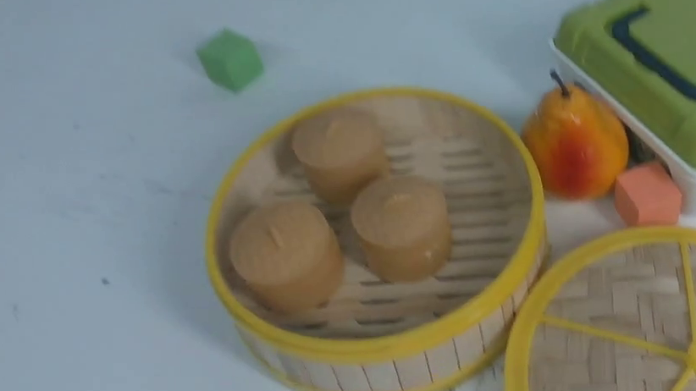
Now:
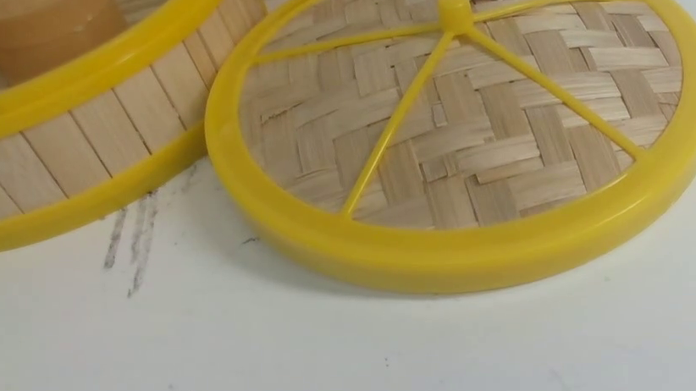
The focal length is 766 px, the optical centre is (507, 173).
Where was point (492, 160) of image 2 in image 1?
out of view
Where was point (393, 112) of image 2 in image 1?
out of view
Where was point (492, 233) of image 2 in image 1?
out of view
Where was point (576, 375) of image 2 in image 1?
out of view
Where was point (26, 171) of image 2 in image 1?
[385, 376]
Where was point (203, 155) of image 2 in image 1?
[486, 361]
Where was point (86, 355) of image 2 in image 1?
out of view
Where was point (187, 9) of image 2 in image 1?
[508, 281]
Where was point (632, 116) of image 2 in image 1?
out of view
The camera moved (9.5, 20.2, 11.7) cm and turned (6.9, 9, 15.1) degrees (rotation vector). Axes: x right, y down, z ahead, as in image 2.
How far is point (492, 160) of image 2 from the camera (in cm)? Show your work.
In image 1: out of view, so can't triangulate
Estimated depth ≈ 28.6 cm
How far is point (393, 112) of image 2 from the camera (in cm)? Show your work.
In image 1: out of view, so can't triangulate
Estimated depth ≈ 30.2 cm
